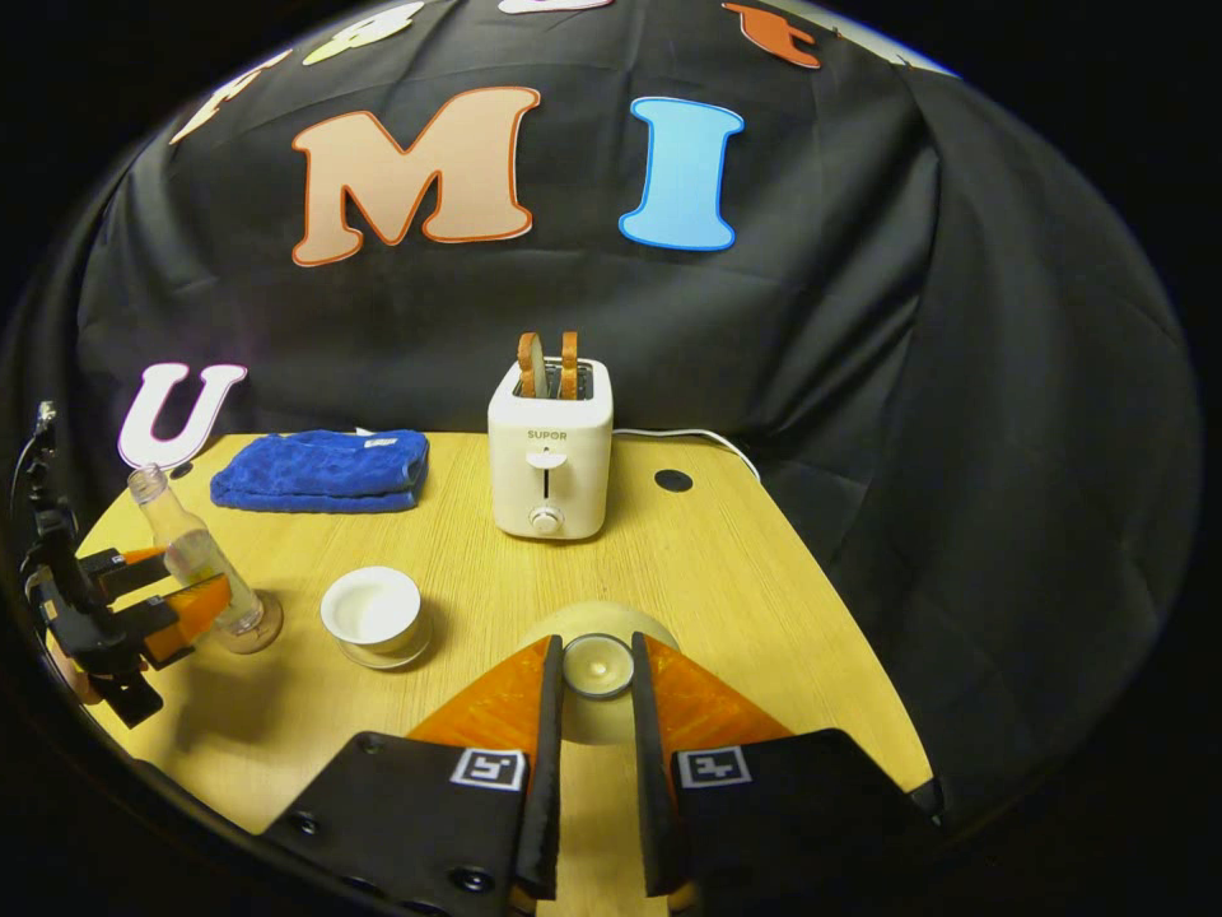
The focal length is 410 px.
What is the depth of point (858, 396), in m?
0.608
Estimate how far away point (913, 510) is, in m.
0.570
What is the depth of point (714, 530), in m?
0.496
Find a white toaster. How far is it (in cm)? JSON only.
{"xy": [549, 431], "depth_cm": 38.0}
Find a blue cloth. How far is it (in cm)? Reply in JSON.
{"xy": [306, 473], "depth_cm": 46.9}
